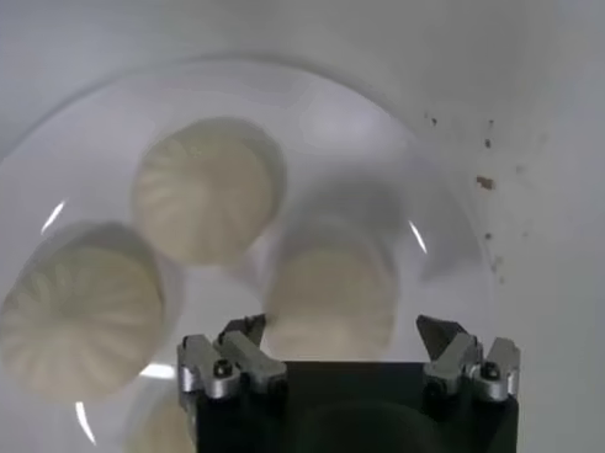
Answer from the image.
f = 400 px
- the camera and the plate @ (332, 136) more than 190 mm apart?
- Yes
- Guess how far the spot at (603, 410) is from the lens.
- That's 28 cm.
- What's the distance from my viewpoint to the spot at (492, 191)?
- The camera is 29 cm from the spot at (492, 191).
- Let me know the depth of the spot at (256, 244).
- Approximately 26 cm.
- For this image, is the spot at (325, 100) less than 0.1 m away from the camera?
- No
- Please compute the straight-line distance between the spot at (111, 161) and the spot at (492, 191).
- Just about 25 cm.
